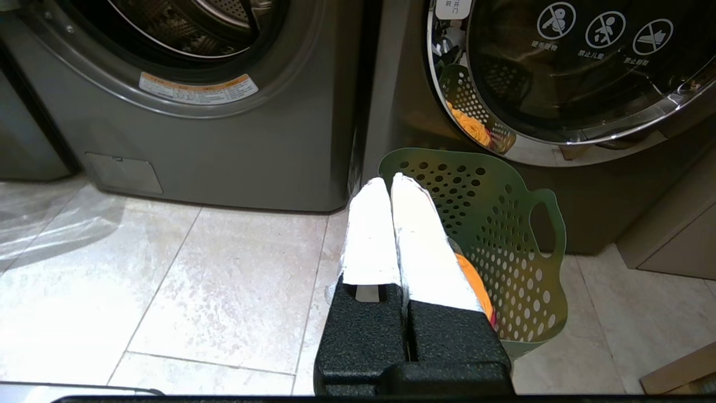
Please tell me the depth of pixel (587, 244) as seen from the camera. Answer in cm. 92.9 cm.
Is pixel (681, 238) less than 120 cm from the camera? Yep.
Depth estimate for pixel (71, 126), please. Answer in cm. 78.9 cm.
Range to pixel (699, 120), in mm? 639 mm.
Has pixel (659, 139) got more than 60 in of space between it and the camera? Nope.
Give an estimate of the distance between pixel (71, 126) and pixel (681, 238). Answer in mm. 1411 mm.
